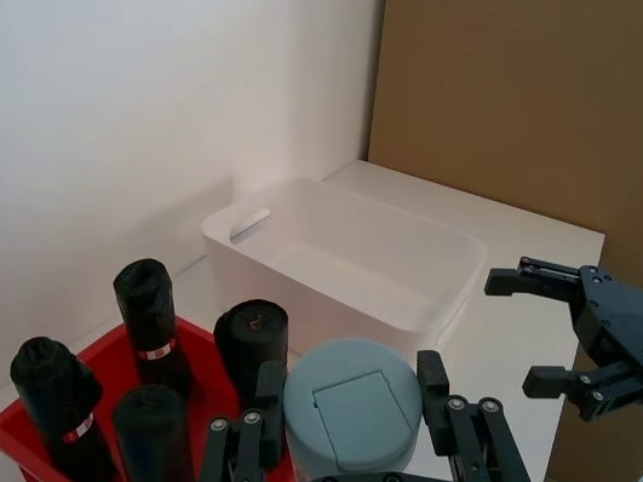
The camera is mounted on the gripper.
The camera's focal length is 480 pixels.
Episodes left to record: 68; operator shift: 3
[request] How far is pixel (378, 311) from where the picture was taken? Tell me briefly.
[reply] Roughly 24.4 inches from the viewpoint.
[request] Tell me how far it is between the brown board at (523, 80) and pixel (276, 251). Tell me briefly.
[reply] About 19.4 inches, straight-line.
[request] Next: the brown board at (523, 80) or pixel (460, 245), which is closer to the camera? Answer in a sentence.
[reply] Pixel (460, 245) is the nearer one.
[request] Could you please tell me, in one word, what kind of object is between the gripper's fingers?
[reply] Container
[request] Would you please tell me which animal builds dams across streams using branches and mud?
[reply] The beaver
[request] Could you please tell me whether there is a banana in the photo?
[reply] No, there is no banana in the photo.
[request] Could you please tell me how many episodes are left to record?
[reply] 68 episodes
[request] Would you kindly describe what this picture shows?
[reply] A black gripper holds a container with a round grey-blue lid near a red bin of black rolls, with an empty white box on a white surface and another black gripper at the right.
